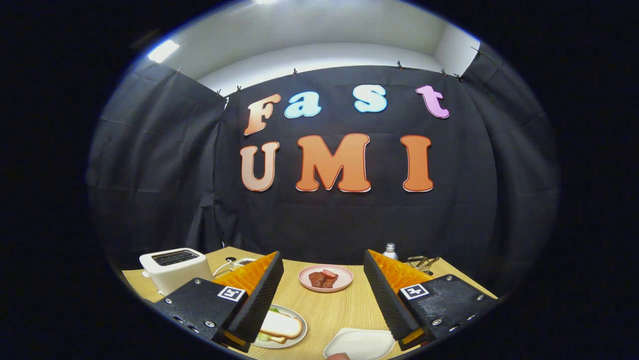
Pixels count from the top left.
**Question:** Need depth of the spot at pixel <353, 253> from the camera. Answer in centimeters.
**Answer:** 72.6 centimeters.

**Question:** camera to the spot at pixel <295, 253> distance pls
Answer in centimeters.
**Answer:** 81.5 centimeters.

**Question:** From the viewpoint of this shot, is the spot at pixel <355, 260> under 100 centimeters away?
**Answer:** Yes.

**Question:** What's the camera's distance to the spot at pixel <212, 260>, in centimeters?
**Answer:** 55.5 centimeters.

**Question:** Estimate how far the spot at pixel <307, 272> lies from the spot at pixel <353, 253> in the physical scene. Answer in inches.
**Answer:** 10.7 inches.

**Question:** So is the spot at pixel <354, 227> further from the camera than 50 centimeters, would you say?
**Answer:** Yes.

